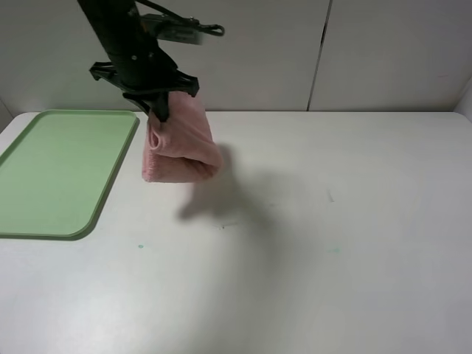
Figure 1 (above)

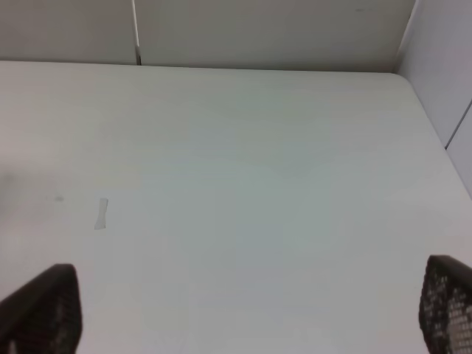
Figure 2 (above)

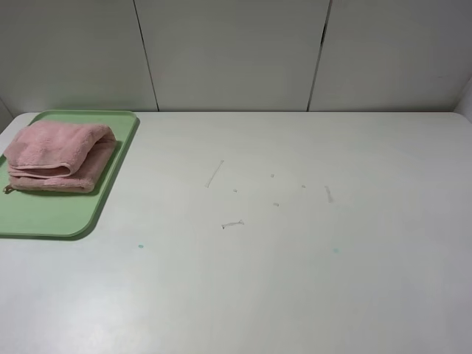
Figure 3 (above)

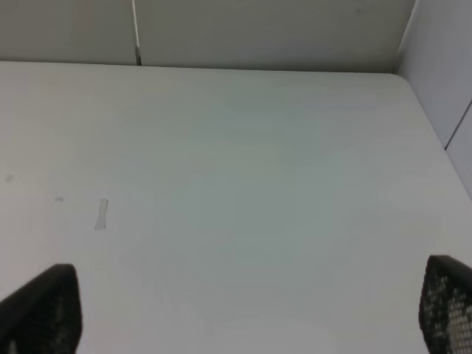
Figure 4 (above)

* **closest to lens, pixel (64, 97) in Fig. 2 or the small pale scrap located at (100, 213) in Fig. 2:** the small pale scrap located at (100, 213) in Fig. 2
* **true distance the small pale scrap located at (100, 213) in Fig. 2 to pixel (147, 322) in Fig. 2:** 0.137 m
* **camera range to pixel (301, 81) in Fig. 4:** 0.683 m
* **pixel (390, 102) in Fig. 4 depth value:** 0.658 m
